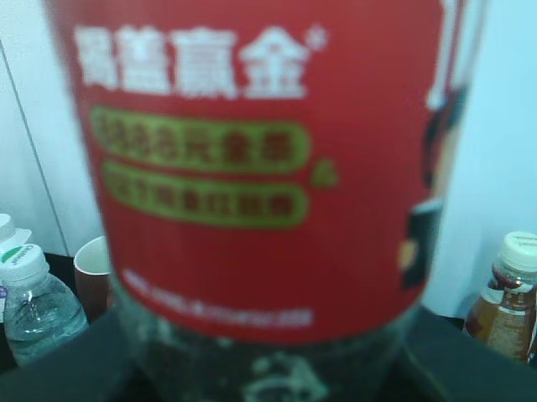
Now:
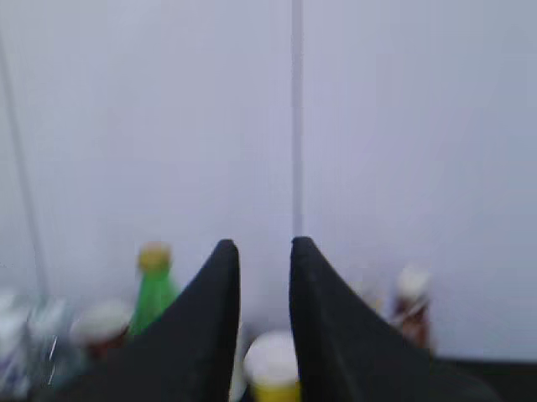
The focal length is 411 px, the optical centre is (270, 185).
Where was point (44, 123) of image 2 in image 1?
out of view
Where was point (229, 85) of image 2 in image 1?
out of view
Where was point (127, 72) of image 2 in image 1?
out of view
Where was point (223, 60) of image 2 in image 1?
out of view
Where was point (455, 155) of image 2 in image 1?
out of view
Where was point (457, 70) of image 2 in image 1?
out of view
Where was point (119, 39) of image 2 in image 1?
out of view
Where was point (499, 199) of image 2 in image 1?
out of view
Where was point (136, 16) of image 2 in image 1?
out of view
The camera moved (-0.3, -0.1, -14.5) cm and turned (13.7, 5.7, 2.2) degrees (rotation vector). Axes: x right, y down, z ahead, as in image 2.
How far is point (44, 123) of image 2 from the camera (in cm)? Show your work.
In image 1: out of view, so can't triangulate
Estimated depth ~ 60.8 cm
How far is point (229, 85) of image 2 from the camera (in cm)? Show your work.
In image 1: out of view, so can't triangulate
Estimated depth ~ 54.8 cm
